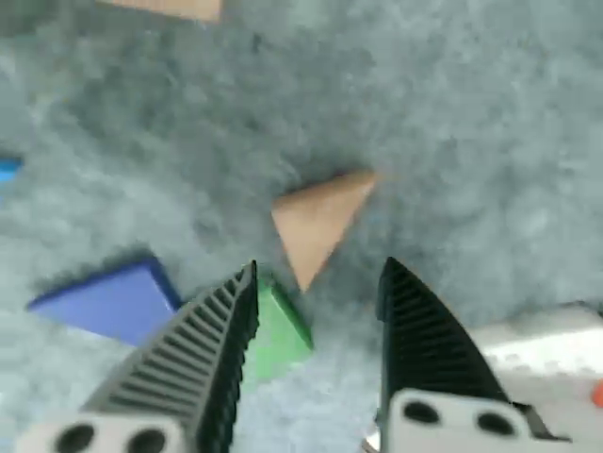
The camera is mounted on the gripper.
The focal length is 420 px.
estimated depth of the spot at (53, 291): 5.8 inches
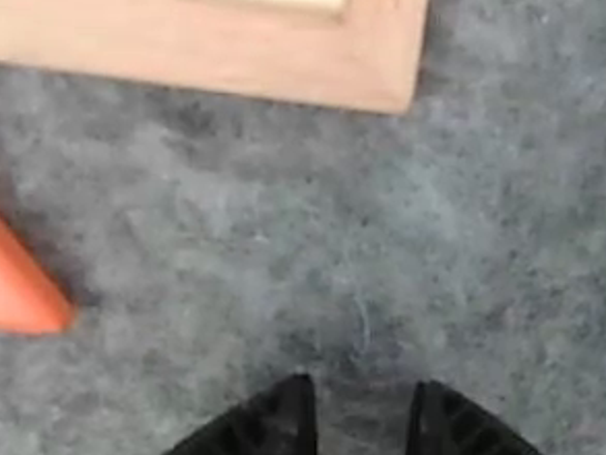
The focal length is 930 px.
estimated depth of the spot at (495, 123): 4.7 inches
